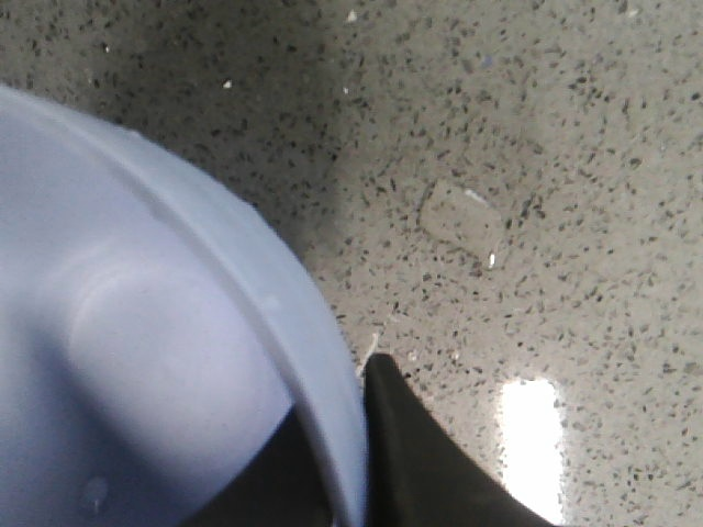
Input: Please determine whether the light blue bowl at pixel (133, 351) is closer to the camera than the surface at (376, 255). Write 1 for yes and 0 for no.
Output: 1
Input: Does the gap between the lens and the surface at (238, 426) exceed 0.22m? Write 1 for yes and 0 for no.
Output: 0
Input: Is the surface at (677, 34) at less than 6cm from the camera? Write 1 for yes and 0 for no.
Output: 0
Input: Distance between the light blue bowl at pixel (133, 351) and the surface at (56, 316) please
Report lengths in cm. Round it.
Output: approximately 2cm
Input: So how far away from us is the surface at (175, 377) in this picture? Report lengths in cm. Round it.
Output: approximately 14cm
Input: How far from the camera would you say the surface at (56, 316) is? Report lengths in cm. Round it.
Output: approximately 14cm
